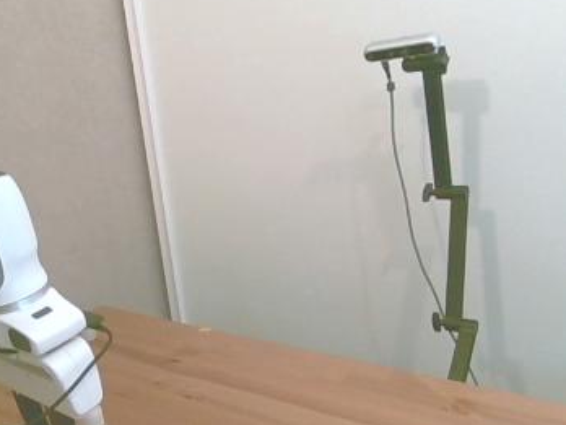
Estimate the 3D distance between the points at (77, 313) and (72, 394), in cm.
8.0
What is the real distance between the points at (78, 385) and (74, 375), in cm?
1.2
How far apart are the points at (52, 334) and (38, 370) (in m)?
0.07
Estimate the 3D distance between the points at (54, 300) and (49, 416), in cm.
13.5
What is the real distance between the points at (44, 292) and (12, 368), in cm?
10.5
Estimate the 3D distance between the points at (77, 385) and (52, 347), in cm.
4.6
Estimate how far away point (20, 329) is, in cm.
63.3
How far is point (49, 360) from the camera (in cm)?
63.1
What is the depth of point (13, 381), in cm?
72.2
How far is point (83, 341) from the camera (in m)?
0.66
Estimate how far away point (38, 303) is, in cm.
66.5
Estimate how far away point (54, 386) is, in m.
0.66
